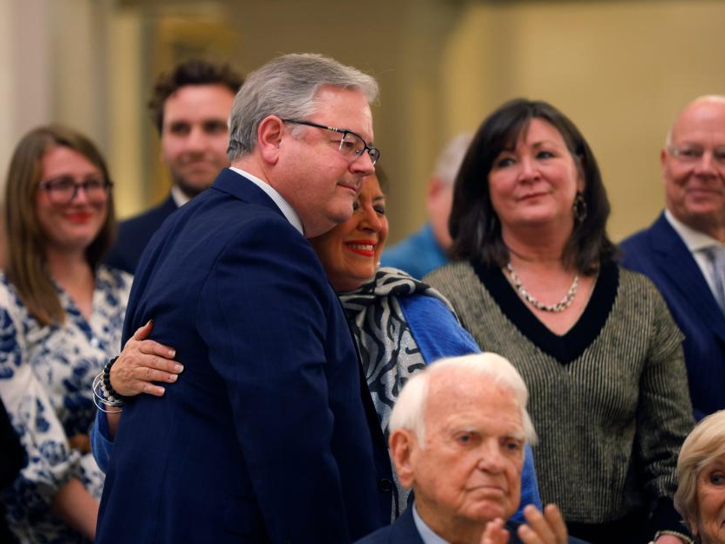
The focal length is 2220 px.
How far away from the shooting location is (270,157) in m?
5.08

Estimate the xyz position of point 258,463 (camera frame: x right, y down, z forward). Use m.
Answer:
(-0.22, 0.40, 4.60)

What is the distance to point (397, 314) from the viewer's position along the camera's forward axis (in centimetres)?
553

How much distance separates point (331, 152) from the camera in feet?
16.7

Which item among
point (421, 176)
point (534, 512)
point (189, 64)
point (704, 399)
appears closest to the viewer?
point (534, 512)

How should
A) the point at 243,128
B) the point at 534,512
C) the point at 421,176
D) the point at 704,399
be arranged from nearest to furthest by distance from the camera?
1. the point at 534,512
2. the point at 243,128
3. the point at 704,399
4. the point at 421,176

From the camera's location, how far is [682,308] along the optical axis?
702 centimetres

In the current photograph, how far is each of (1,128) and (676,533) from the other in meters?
6.73

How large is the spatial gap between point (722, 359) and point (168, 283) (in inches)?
103

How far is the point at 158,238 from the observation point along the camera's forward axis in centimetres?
524

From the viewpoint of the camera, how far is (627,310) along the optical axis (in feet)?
21.3

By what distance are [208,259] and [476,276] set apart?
2028 millimetres

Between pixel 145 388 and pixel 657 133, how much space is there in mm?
9404

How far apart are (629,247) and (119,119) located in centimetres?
655

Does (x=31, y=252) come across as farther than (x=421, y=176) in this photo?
No

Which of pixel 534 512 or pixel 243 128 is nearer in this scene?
pixel 534 512

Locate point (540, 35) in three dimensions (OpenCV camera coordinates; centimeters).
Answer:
(114, -152, 1420)

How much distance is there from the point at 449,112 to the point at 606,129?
1.02 m

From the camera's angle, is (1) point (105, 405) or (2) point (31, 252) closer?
(1) point (105, 405)

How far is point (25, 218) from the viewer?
24.5 feet

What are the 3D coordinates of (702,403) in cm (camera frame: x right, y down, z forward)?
(106, 41, 688)

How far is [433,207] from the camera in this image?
1038 centimetres

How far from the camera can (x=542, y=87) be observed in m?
14.2
